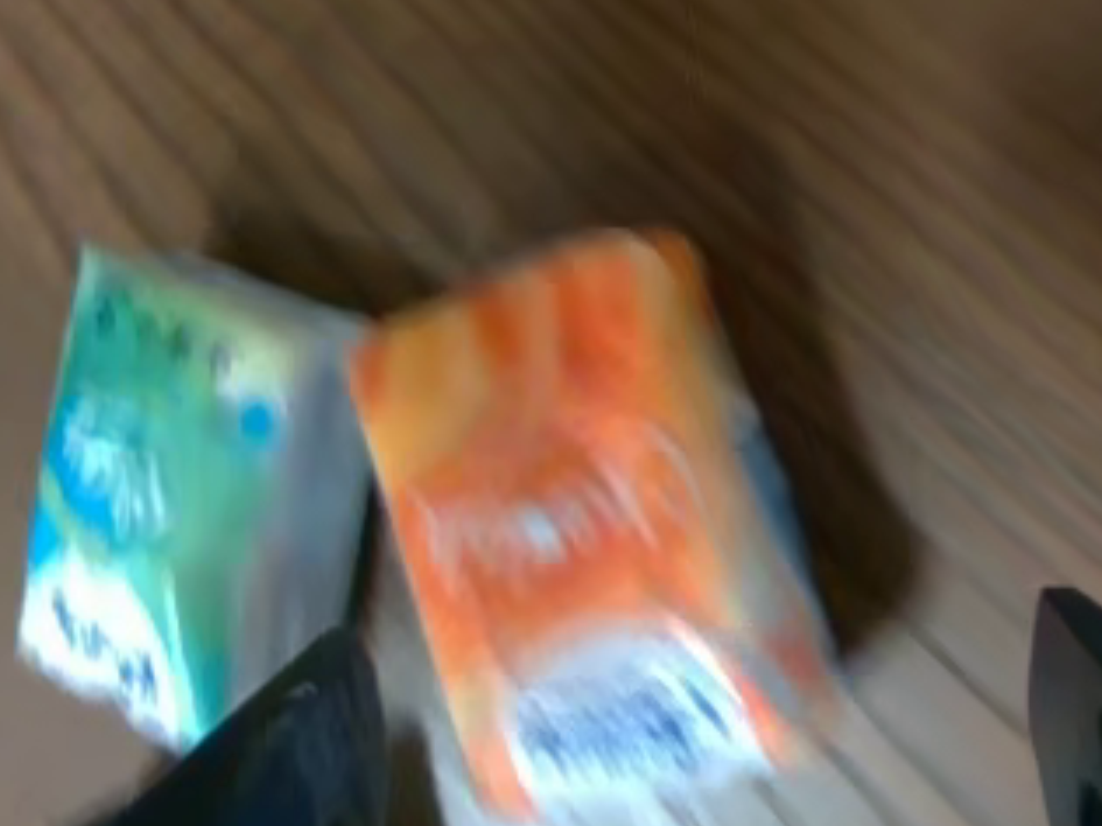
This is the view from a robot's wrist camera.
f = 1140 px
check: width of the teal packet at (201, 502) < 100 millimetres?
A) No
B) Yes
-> B)
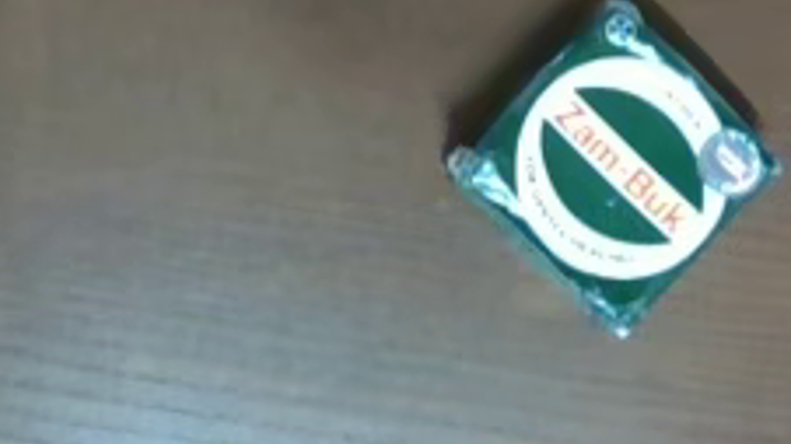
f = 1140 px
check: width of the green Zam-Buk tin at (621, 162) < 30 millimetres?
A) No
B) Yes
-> A)
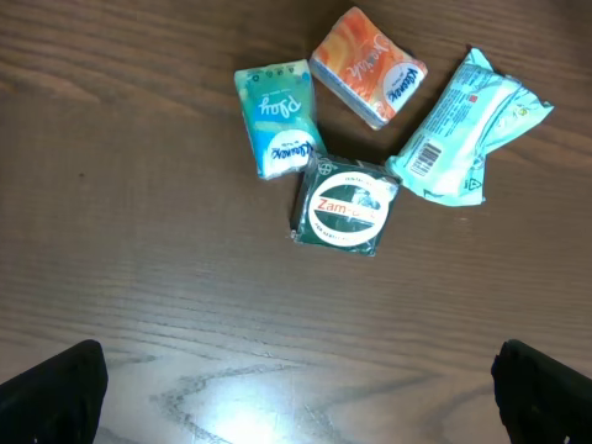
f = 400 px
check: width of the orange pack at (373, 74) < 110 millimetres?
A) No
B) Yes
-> B)
